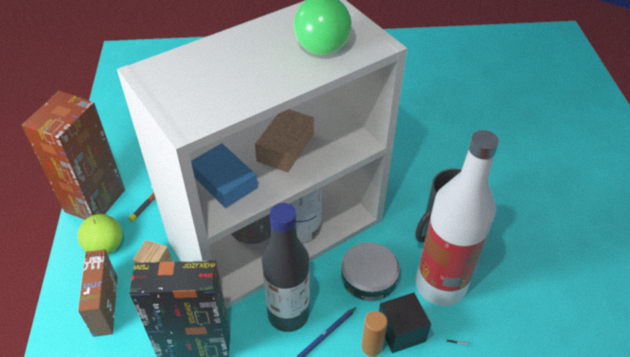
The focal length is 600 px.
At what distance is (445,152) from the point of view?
1.076 meters

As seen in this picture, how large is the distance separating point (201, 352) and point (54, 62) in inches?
78.50

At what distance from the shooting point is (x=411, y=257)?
0.926 m

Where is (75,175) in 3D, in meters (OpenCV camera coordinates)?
(-0.349, -0.005, 0.876)

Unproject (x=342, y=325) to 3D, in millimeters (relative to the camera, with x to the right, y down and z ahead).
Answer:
(39, 207, 850)

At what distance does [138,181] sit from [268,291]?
0.371m

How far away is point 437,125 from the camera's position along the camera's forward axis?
1123 mm

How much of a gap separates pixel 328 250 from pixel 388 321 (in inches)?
6.72

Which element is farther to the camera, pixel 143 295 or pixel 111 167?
pixel 111 167

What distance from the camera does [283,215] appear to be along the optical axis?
2.253 feet

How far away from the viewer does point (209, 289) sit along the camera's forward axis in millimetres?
685

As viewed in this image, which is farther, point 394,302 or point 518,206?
point 518,206

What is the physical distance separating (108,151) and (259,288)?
12.54 inches

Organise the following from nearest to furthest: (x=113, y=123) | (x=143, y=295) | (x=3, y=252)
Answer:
1. (x=143, y=295)
2. (x=113, y=123)
3. (x=3, y=252)

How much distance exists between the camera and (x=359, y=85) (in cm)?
82.4

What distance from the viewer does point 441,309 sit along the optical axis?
86.7 cm

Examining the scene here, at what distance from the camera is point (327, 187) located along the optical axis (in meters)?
1.003
